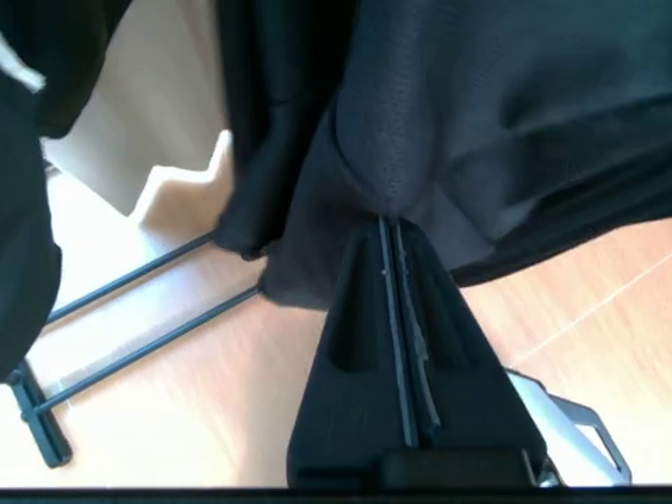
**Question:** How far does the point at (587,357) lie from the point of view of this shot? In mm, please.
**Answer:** 1167 millimetres or so.

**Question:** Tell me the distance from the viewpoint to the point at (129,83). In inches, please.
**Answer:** Around 29.9 inches.

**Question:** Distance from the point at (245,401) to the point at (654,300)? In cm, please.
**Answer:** About 113.6 centimetres apart.

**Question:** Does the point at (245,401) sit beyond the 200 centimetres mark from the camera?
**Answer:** No.

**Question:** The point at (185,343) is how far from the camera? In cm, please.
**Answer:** About 107.1 centimetres from the camera.

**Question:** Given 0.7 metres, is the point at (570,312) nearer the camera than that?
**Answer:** No.

